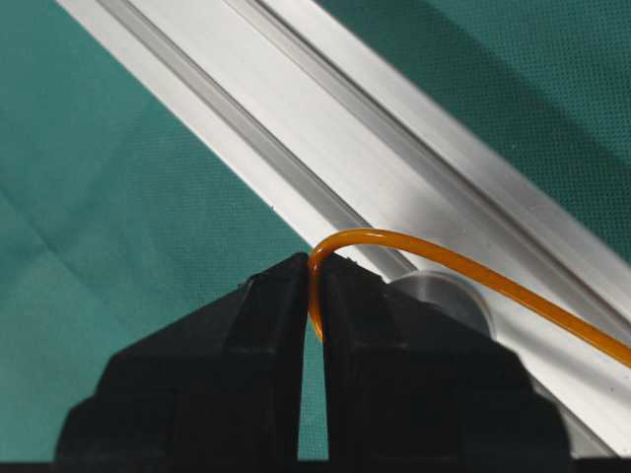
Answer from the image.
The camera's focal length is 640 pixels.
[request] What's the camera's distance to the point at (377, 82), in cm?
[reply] It's 19.4 centimetres away.
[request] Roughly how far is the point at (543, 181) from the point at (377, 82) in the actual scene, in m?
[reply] They're about 0.062 metres apart.
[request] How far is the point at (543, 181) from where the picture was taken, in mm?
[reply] It's 204 millimetres away.
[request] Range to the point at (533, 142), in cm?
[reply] Depth: 20.4 centimetres.
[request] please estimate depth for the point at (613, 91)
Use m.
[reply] 0.195 metres.
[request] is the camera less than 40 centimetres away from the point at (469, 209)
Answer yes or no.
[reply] yes
